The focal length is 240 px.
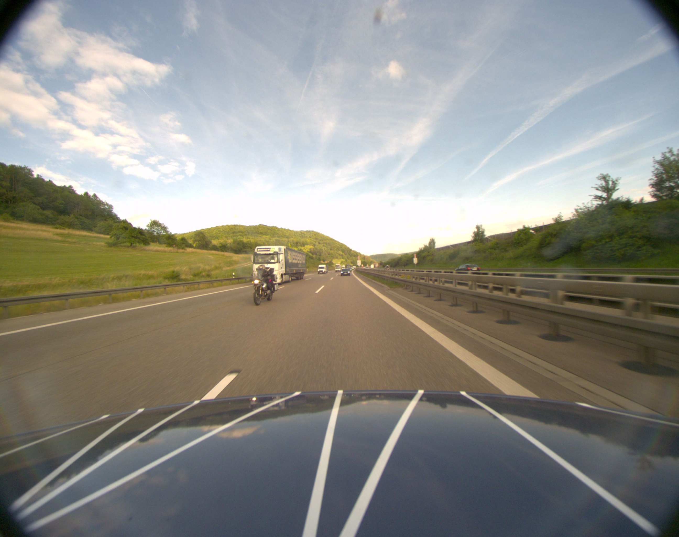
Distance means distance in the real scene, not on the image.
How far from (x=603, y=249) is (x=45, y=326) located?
3946 cm

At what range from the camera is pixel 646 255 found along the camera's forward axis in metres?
21.1

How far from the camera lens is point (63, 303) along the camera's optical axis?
11.6m

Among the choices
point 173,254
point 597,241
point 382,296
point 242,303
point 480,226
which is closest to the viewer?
point 242,303

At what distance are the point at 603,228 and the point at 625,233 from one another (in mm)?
1771

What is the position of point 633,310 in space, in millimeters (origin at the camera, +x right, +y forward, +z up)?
(3679, 3002, -500)

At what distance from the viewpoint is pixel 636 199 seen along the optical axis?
25.5 metres

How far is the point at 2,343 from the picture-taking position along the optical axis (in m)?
6.07

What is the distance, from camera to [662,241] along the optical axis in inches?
816

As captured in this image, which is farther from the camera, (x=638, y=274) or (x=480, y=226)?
(x=480, y=226)

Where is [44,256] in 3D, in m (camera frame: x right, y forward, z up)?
(-51.55, 41.44, 2.60)

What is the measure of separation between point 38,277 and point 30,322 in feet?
99.1

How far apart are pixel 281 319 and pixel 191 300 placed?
8.85 metres

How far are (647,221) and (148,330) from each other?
37.6 meters

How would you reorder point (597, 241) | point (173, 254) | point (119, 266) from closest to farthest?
point (597, 241)
point (119, 266)
point (173, 254)

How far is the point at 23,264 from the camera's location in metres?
33.4

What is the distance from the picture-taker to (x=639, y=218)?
21.7m

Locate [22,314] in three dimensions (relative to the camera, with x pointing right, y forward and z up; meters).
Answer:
(-13.46, 10.10, -1.81)

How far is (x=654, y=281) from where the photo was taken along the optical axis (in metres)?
15.1

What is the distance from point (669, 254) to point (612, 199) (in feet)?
33.7

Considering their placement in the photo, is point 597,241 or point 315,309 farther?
point 597,241

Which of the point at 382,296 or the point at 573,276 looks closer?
the point at 382,296

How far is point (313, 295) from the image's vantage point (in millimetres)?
14260
